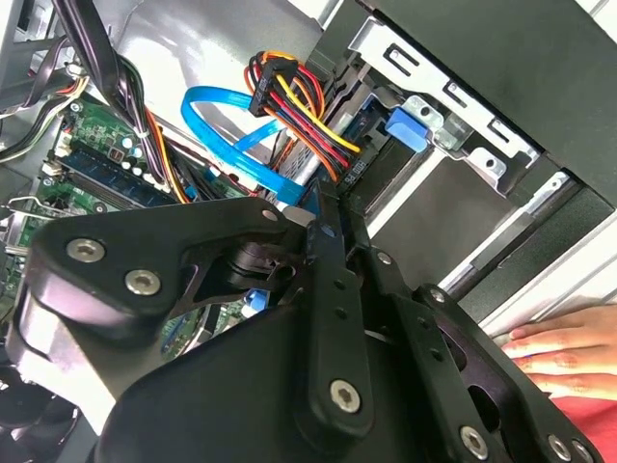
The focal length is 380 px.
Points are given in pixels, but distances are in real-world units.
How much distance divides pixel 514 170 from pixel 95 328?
0.496ft

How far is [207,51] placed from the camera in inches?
11.09

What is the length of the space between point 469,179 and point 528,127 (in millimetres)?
95

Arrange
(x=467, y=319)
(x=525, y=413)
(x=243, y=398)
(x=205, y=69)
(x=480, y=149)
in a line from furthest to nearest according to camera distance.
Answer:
(x=205, y=69), (x=480, y=149), (x=467, y=319), (x=525, y=413), (x=243, y=398)

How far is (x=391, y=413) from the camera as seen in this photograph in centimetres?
7.6

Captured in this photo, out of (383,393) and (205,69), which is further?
(205,69)

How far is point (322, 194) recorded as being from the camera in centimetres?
14.8

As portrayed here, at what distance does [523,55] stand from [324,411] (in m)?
0.124

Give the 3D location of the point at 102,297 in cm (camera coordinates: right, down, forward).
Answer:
(-3.5, 1.2, 6.6)

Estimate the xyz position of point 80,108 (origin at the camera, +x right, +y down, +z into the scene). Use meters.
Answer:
(-0.170, -0.090, 0.283)

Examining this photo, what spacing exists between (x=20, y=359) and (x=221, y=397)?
45 mm

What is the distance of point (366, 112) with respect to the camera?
0.514 ft

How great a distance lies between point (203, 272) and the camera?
0.099 meters

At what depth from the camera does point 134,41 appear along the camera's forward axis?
0.278 m

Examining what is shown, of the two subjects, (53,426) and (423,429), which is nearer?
(423,429)

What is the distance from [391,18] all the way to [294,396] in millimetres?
110

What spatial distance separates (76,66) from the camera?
24.1cm

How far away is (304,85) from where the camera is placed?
159mm

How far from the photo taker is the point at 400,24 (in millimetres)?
118

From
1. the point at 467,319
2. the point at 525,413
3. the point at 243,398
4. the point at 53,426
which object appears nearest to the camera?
the point at 243,398

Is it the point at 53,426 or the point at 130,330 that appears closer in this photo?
the point at 130,330

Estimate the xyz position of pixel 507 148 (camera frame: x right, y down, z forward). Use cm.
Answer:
(7.6, -3.0, 14.3)

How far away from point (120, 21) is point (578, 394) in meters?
0.509
